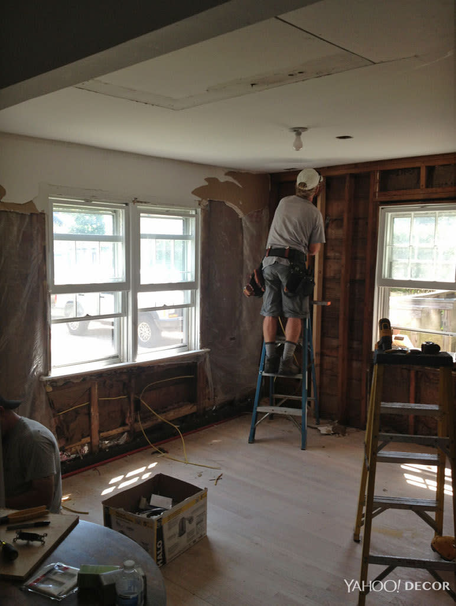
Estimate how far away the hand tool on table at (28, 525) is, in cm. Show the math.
Endpoints: (6, 527), (50, 523)
Real span ≈ 16.2 cm
Span in pixels = sqrt((50 - 6)^2 + (527 - 523)^2) = 44 px
Focal length ≈ 510 px
Depth = focal length * real span / span in pixels = 510 * 16.2 / 44 = 187.8 cm
